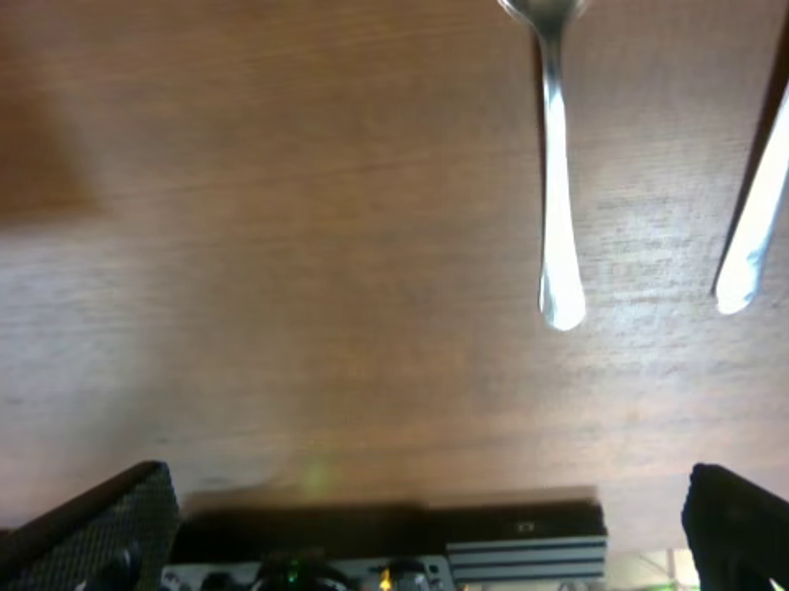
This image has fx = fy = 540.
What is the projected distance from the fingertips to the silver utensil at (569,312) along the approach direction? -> 5.9 inches
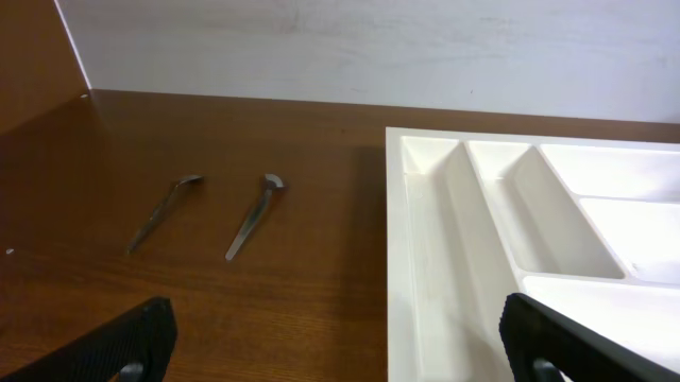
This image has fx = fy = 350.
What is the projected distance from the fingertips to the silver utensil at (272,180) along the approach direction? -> 12.2 inches
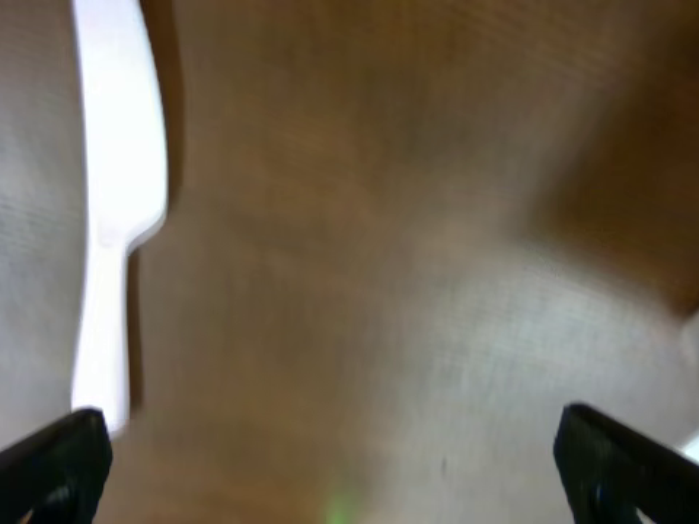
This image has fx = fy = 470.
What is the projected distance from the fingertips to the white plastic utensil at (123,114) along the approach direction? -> 2.2 inches
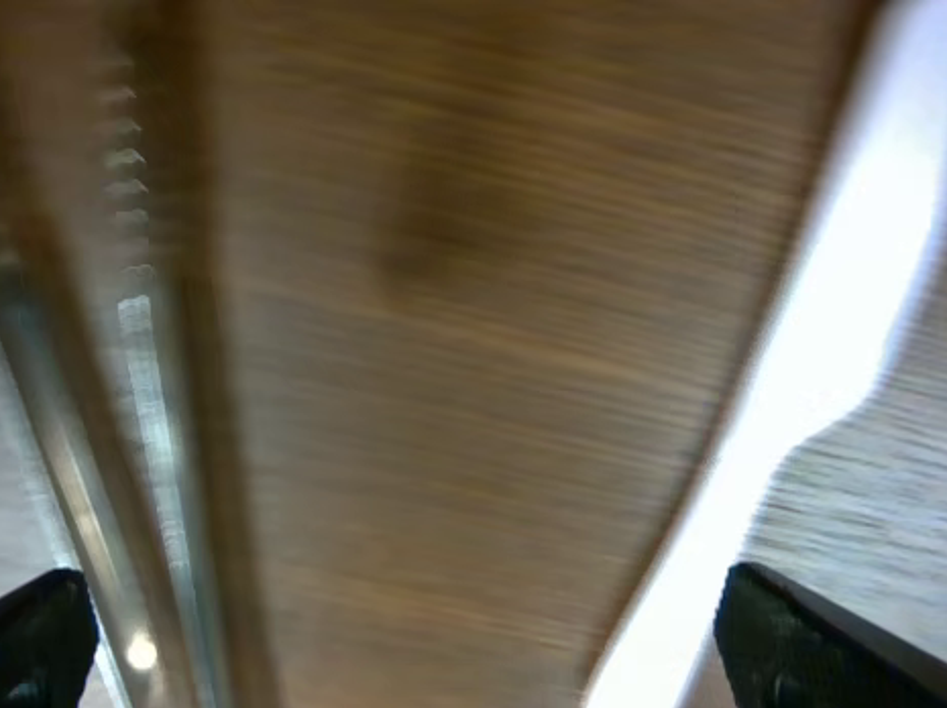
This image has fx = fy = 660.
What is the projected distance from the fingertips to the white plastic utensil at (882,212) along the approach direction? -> 1.7 inches
